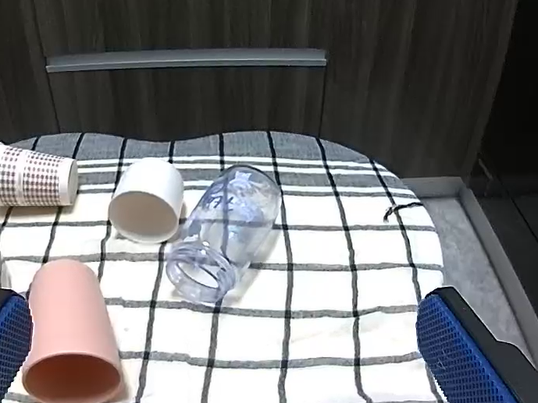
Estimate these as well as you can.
A box must be placed so both the patterned paper cup seen at x=14, y=175 and the white cup seen at x=144, y=211 are to its left in the image. Which one should it sit just beside, the patterned paper cup seen at x=14, y=175 or the white cup seen at x=144, y=211?
Answer:
the white cup
If this photo were placed immediately to the left of another photo, would the white cup seen at x=144, y=211 be closer to the join than to this photo's outer edge?
Answer:
no
Would cropping away the left half of the photo leave the pink cup seen at x=70, y=369 in it?
Answer:
no
